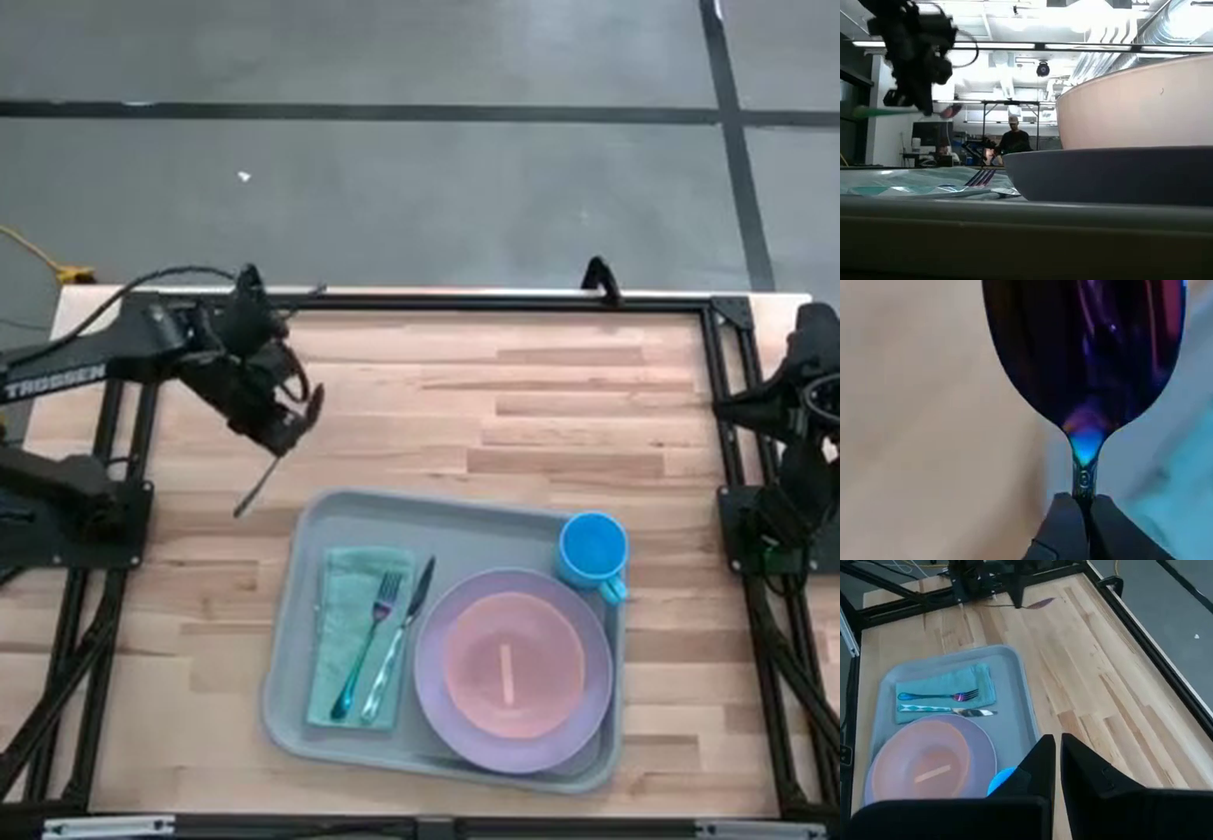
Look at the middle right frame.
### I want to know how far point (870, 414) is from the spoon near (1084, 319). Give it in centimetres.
14.1 centimetres

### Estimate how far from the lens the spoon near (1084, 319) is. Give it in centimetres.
9.6 centimetres

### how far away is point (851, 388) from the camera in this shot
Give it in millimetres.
197 millimetres

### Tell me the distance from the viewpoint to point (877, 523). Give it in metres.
0.205 metres

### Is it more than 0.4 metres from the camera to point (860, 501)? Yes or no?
no

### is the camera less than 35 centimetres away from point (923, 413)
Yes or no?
yes

